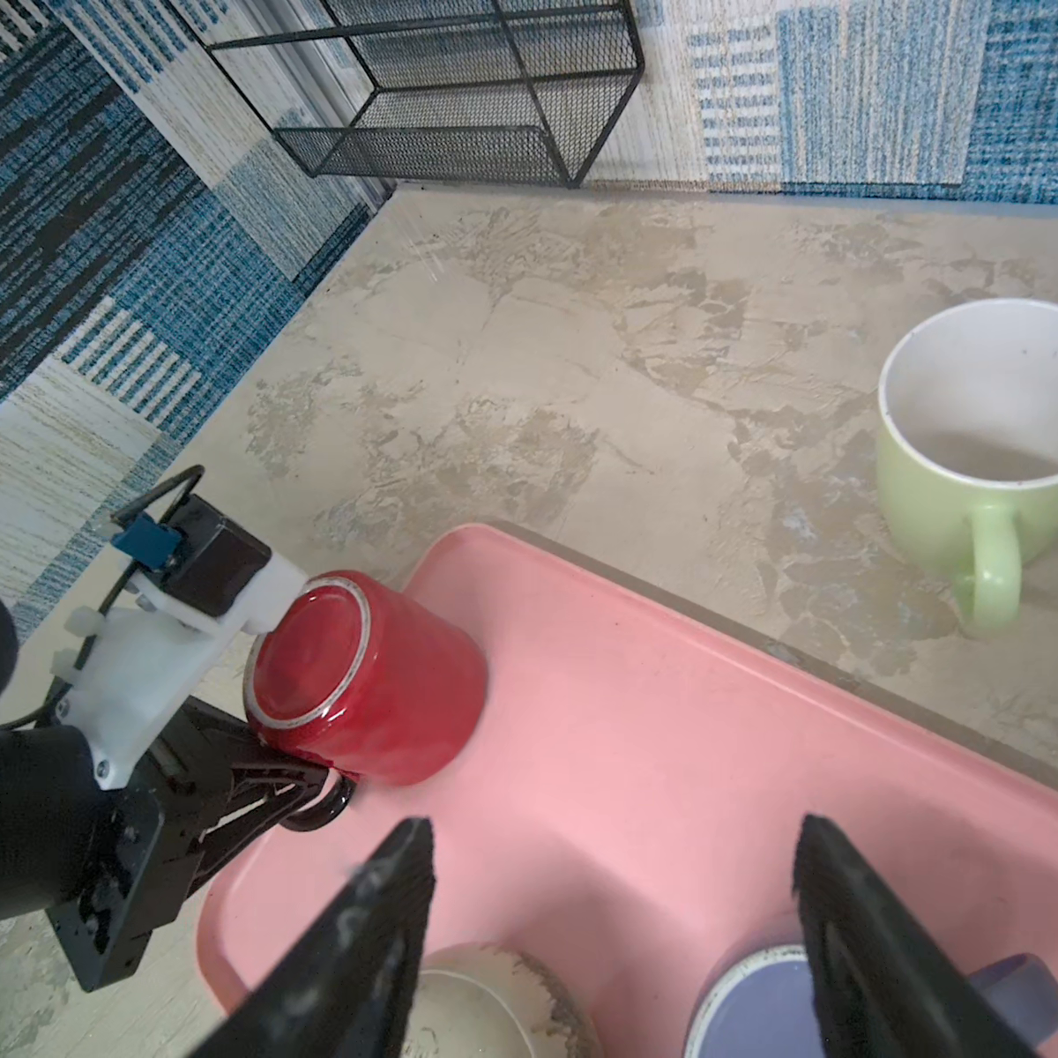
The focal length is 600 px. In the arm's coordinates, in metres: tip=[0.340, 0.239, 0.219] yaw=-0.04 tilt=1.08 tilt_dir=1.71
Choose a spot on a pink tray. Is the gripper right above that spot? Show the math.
Pink tray: pixel (692, 751)
Going straight down, the gripper lands at: (759, 912)
Offset right in the image: about -0.024 m
Offset up in the image: about 0.063 m
Image right, in the arm's axes = (cos(yaw), sin(yaw)) = (cos(-0.04), sin(-0.04)) = (0.999, -0.040)
Image up, in the arm's axes = (-sin(yaw), cos(yaw)) = (0.040, 0.999)
Move = offset right * image right + offset up * image up = -0.024 * (0.999, -0.040) + 0.063 * (0.040, 0.999) = (-0.021, 0.064) m
New position = tip + move = (0.340, 0.239) + (-0.021, 0.064) = (0.319, 0.303) m
Length of the move = sqrt((-0.021)^2 + 0.064^2) = 0.067 m
Lined up (within 0.02 m)? 0.067 >= 0.02, so no
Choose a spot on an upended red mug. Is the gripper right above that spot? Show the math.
Upended red mug: pixel (383, 698)
Going straight down, the gripper lands at: (759, 912)
Offset right in the image: about -0.150 m
Offset up in the image: about 0.078 m
Image right, in the arm's axes = (cos(yaw), sin(yaw)) = (cos(-0.04), sin(-0.04)) = (0.999, -0.040)
Image up, in the arm's axes = (-sin(yaw), cos(yaw)) = (0.040, 0.999)
Move = offset right * image right + offset up * image up = -0.150 * (0.999, -0.040) + 0.078 * (0.040, 0.999) = (-0.147, 0.084) m
New position = tip + move = (0.340, 0.239) + (-0.147, 0.084) = (0.193, 0.323) m
Length of the move = sqrt((-0.147)^2 + 0.084^2) = 0.169 m
Lined up (within 0.02 m)? 0.169 >= 0.02, so no
